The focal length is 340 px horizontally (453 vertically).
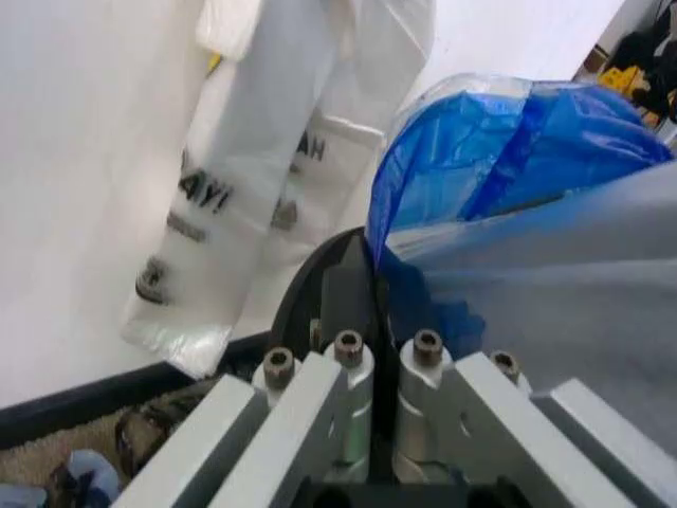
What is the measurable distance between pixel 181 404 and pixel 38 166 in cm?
28.0

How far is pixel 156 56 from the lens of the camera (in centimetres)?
22.2

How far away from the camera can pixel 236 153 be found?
22.1 cm

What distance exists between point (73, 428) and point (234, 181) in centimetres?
32.0

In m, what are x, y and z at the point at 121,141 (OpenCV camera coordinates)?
(-0.153, -0.061, 0.240)

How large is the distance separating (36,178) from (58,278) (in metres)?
0.08

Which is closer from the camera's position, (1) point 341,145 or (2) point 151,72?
(2) point 151,72

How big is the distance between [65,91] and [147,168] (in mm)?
63

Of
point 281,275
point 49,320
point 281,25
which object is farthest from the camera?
point 281,275

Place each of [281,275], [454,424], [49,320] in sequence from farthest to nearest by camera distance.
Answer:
[281,275] > [49,320] > [454,424]

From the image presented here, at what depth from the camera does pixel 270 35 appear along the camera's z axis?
199 mm

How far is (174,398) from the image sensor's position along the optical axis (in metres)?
0.43

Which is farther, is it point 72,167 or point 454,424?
point 72,167

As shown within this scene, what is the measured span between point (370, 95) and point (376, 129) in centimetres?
3.5

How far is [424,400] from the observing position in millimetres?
92

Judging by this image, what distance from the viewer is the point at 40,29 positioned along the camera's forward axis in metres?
0.19

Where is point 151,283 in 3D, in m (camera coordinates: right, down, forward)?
(-0.122, 0.013, 0.226)

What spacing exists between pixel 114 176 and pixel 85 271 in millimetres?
77

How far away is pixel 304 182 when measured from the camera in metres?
0.34

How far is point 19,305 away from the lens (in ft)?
0.89

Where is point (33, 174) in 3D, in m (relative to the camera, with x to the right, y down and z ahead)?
(-0.200, -0.040, 0.224)

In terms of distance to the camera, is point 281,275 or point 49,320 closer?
point 49,320

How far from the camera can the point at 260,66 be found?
0.20m
